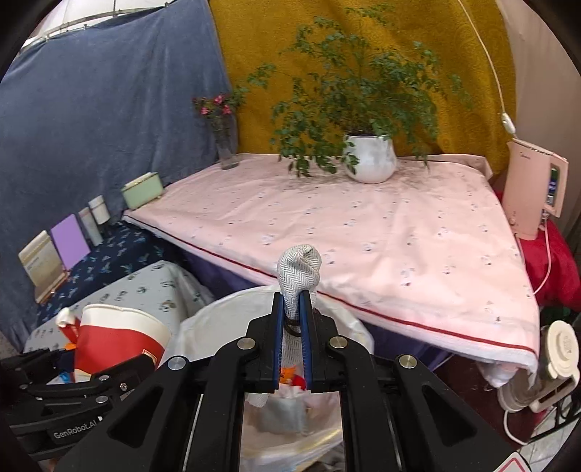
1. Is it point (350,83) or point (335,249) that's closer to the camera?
The closer one is point (335,249).
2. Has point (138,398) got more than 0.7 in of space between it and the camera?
Yep
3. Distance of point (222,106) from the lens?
Roughly 34.6 in.
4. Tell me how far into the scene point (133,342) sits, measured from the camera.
Somewhere near 5.1 in.
